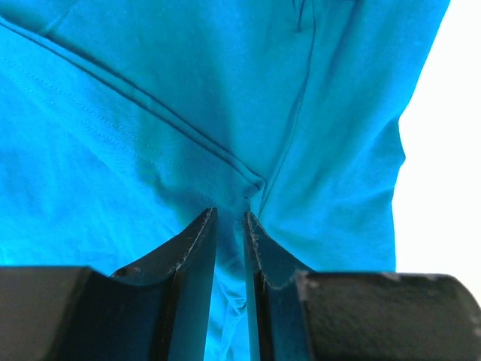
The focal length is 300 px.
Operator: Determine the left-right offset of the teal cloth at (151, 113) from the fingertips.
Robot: 40 mm left
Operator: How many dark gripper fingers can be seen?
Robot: Two fingers
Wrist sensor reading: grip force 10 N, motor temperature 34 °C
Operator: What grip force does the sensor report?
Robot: The sensor reports a grip force of 10 N.
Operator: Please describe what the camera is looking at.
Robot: A rumpled blue-teal piece of fabric with visible stitched seams fills most of the view. It lies against a plain white background, which shows on the right side. Two dark gripper fingers reach in from the bottom of the picture.
